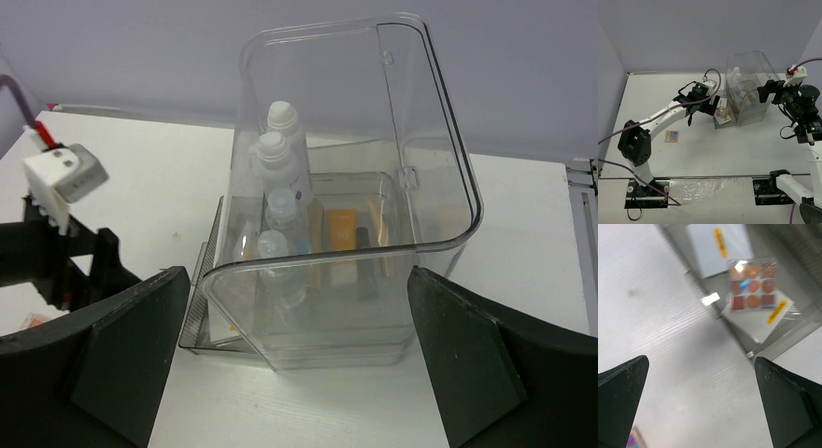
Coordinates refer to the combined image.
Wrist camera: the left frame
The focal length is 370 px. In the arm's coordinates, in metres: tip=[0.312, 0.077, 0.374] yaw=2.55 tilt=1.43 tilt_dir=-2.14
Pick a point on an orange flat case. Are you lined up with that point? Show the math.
Orange flat case: at (341, 233)
Going straight down, the gripper lands at: (332, 401)
Error right in the image ~ 0.024 m
Error up in the image ~ 0.199 m
Image right, in the arm's axes = (cos(yaw), sin(yaw)) = (cos(2.55), sin(2.55)) = (-0.830, 0.558)
Image up, in the arm's axes = (-sin(yaw), cos(yaw)) = (-0.558, -0.830)
Move = error right * image right + error up * image up = 0.024 * (-0.830, 0.558) + 0.199 * (-0.558, -0.830) = (-0.131, -0.152) m
Goal = tip + move = (0.312, 0.077) + (-0.131, -0.152) = (0.181, -0.075) m
Length of the move = sqrt((-0.131)**2 + (-0.152)**2) = 0.201 m
Lined up (within 0.02 m)? 0.201 >= 0.02, so no
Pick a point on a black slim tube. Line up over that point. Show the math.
Black slim tube: at (367, 271)
Going straight down, the gripper lands at: (332, 401)
Error right in the image ~ 0.035 m
Error up in the image ~ 0.038 m
Image right, in the arm's axes = (cos(yaw), sin(yaw)) = (cos(2.55), sin(2.55)) = (-0.830, 0.558)
Image up, in the arm's axes = (-sin(yaw), cos(yaw)) = (-0.558, -0.830)
Move = error right * image right + error up * image up = 0.035 * (-0.830, 0.558) + 0.038 * (-0.558, -0.830) = (-0.050, -0.012) m
Goal = tip + move = (0.312, 0.077) + (-0.050, -0.012) = (0.262, 0.065) m
Length of the move = sqrt((-0.050)**2 + (-0.012)**2) = 0.051 m
Lined up to begin with (within 0.02 m)? 0.051 >= 0.02, so no
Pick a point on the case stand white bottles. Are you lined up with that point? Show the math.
Case stand white bottles: at (277, 159)
Going straight down, the gripper lands at: (332, 401)
Error right in the image ~ -0.036 m
Error up in the image ~ 0.182 m
Image right, in the arm's axes = (cos(yaw), sin(yaw)) = (cos(2.55), sin(2.55)) = (-0.830, 0.558)
Image up, in the arm's axes = (-sin(yaw), cos(yaw)) = (-0.558, -0.830)
Move = error right * image right + error up * image up = -0.036 * (-0.830, 0.558) + 0.182 * (-0.558, -0.830) = (-0.072, -0.171) m
Goal = tip + move = (0.312, 0.077) + (-0.072, -0.171) = (0.240, -0.094) m
Length of the move = sqrt((-0.072)**2 + (-0.171)**2) = 0.186 m
Lined up (within 0.02 m)? 0.186 >= 0.02, so no
